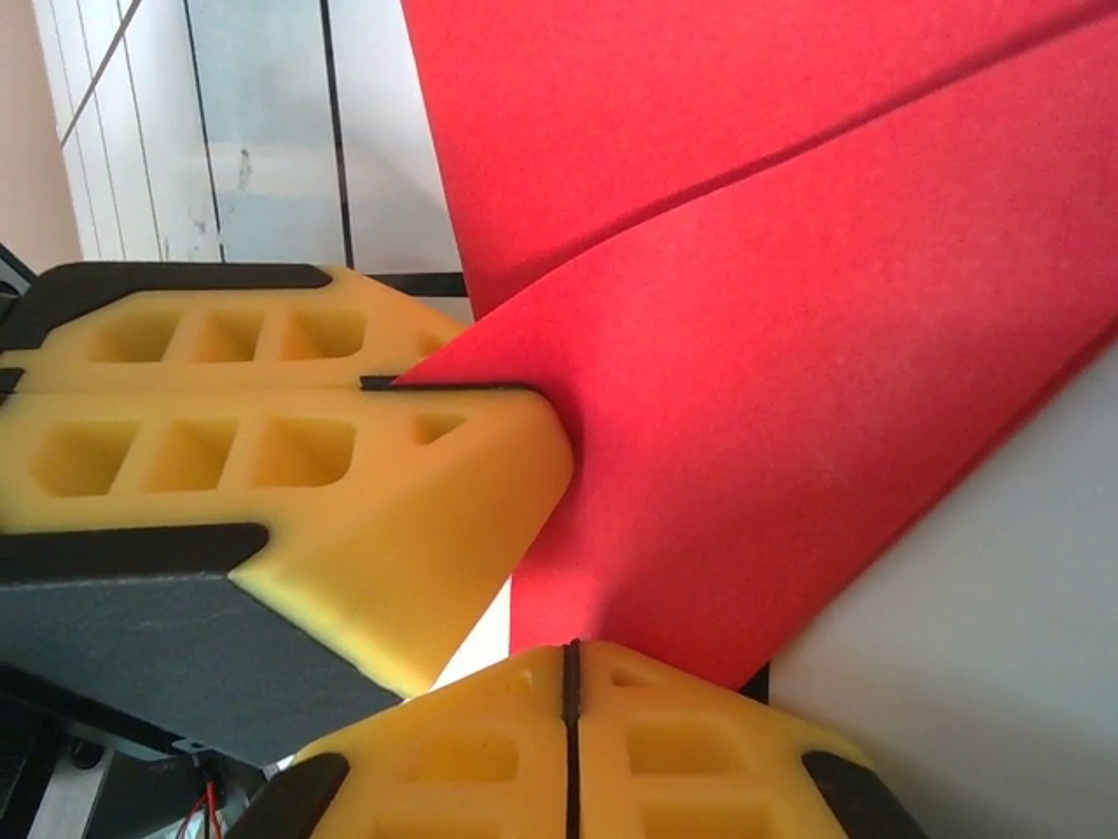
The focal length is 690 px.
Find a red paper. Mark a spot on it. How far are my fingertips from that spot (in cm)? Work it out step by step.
Where the fingertips would meet: at (573, 681), depth ≈ 9.3 cm
Red paper: at (778, 366), depth ≈ 6.5 cm
Forward = object depth - fingertip depth = 6.5 - 9.3 = -2.8 cm
Right of the fingertips ≈ 1.9 cm
Down from the fingertips ≈ -4.0 cm
Total distance = √(forward² + right² + down²) = √((-2.8)² + 1.9² + (-4.0)²) = 5.2 cm
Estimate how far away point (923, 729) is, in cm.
6.3
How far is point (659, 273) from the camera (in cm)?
7.2
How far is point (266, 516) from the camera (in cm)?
6.9
